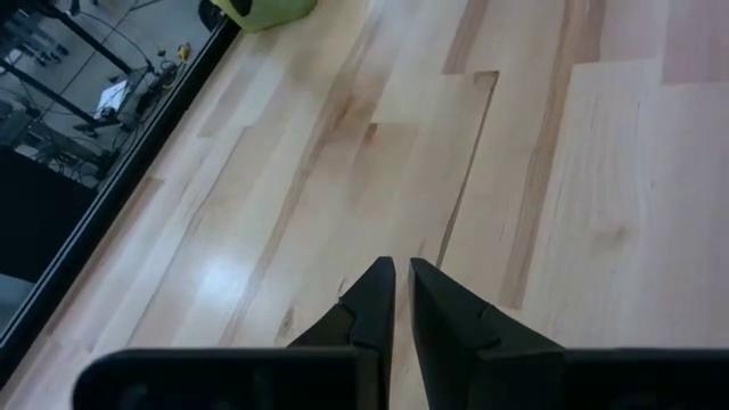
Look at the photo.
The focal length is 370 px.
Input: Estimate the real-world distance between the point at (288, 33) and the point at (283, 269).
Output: Roughly 27.8 centimetres.
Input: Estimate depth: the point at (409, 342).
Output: The depth is 18.0 centimetres.
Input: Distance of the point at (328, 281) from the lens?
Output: 21.8 centimetres or so.
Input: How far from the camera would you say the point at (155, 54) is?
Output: 296.7 centimetres.
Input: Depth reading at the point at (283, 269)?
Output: Close to 23.9 centimetres.
